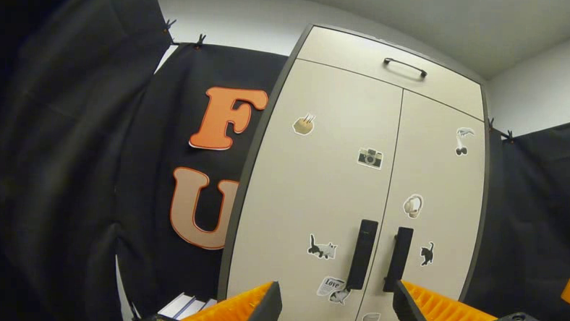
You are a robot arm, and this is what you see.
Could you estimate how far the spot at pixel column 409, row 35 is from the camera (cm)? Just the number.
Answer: 183.8
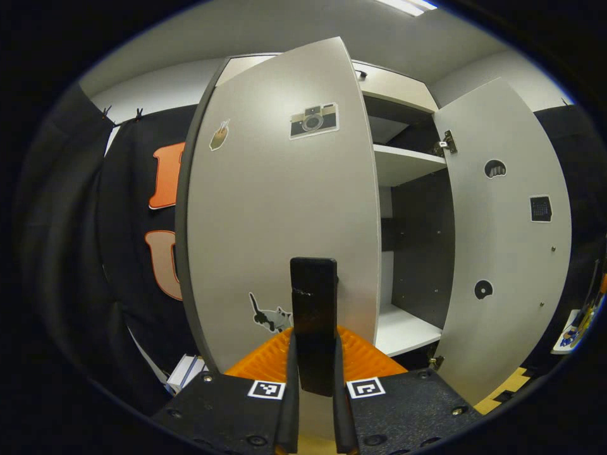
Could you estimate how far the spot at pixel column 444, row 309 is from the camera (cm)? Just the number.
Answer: 15.9
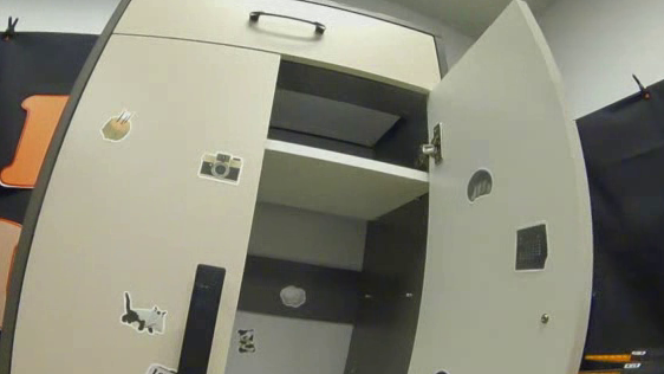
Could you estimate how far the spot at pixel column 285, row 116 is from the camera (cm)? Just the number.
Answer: 70.8
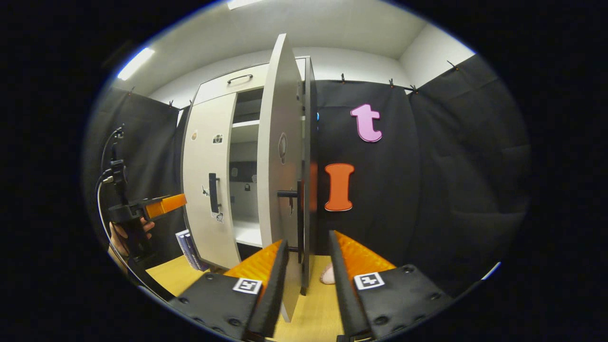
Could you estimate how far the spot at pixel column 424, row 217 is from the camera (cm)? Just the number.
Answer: 62.2
